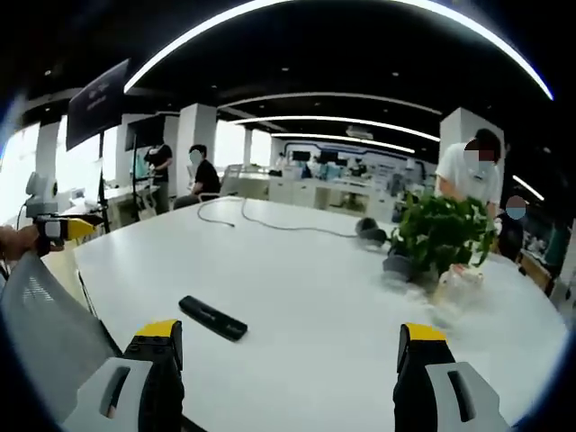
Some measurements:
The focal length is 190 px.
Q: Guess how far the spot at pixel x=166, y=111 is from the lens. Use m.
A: 2.96
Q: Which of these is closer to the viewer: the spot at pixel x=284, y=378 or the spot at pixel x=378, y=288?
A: spot at pixel x=284, y=378
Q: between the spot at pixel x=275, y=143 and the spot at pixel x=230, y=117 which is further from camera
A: spot at pixel x=275, y=143
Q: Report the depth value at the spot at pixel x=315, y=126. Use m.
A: 4.58
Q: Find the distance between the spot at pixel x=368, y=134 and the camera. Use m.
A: 4.16
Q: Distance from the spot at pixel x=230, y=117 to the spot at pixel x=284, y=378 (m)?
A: 5.10
